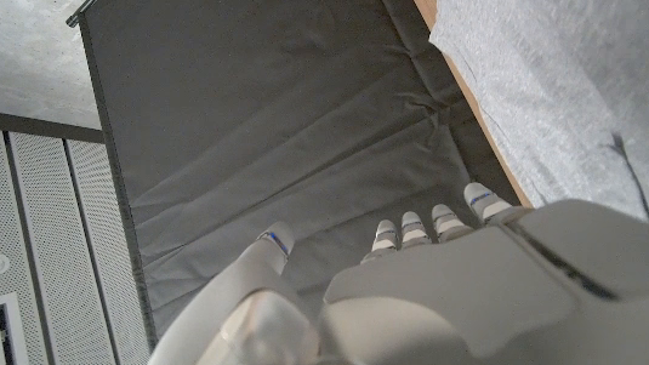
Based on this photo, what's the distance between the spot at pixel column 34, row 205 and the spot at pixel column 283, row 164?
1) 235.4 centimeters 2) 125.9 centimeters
2
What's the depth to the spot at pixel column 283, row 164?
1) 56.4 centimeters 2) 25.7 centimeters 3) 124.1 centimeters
1
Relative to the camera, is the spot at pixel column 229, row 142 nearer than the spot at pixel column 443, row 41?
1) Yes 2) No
2
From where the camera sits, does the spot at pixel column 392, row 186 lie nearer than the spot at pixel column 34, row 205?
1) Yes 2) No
1
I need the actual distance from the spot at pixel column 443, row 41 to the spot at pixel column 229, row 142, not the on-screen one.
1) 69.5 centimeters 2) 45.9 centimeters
2
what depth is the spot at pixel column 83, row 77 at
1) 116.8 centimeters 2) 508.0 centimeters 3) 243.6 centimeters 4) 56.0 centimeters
1
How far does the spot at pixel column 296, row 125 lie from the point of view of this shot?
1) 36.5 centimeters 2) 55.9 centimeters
2
